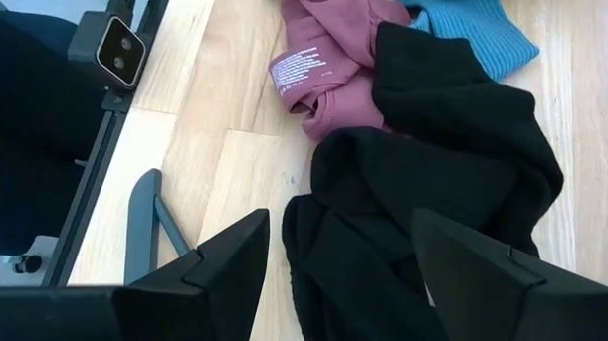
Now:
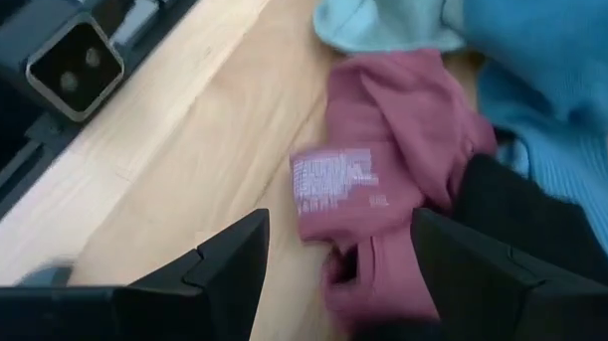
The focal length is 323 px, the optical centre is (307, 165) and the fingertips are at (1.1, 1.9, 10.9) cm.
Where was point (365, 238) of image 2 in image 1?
[322, 93]
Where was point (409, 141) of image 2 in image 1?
[336, 30]
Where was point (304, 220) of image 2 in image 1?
[286, 98]
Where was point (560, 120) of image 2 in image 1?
out of view
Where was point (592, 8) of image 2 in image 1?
out of view
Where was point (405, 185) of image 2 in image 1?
[342, 59]
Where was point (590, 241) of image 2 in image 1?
[470, 60]
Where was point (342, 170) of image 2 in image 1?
[301, 62]
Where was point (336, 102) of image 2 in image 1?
[290, 23]
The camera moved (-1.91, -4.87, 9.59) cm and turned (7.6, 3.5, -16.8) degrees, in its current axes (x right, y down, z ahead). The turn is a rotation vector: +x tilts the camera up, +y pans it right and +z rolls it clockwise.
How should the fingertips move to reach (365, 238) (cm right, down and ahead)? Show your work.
Same point in image 1: (322, 93)
Lens distortion: small
Corrected for the turn = (322, 93) rotated by (-7.6, -3.5, 16.8) degrees = (316, 141)
Parallax in y = 141 - 238 = -97 px
Pixels from centre = 141 - 165 = -24 px
Depth = (focal length * move down - pixels from centre * move ahead) / parallax = (323 * (-4.87) - (-24) * 9.59) / (-97) = (-1573.01 - (-230.16)) / (-97) = -1342.85 / (-97) = 13.8 cm
Right of the camera = (x - centre x) * depth / focal length = (365 - 307) * 13.8 / 323 = 2.5 cm
Down from the camera = (y - centre y) * depth / focal length = (238 - 165) * 13.8 / 323 = 3.1 cm
From the fingertips = (right, down, depth) - fingertips = (2.5, 3.1, 13.8) - (1.1, 1.9, 10.9) = (1.4, 1.2, 2.9) cm
Would closing now pinch that exact spot? no
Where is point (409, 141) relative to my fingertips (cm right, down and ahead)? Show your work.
Same point in image 1: (336, 30)
Lens distortion: small
Corrected for the turn = (336, 30) rotated by (-7.6, -3.5, 16.8) degrees = (345, 89)
Parallax in x = 345 - 409 = -64 px
Pixels from centre = 345 - 307 = 38 px
Depth = (focal length * move right - pixels from centre * move ahead) / parallax = (323 * (-1.91) - 38 * 9.59) / (-64) = (-616.93 - 364.42) / (-64) = -981.35 / (-64) = 15.3 cm
Right of the camera = (x - centre x) * depth / focal length = (409 - 307) * 15.3 / 323 = 4.8 cm
Down from the camera = (y - centre y) * depth / focal length = (141 - 165) * 15.3 / 323 = -1.1 cm
From the fingertips = (right, down, depth) - fingertips = (4.8, -1.1, 15.3) - (1.1, 1.9, 10.9) = (3.7, -3.0, 4.4) cm
Would closing now pinch that exact spot? no
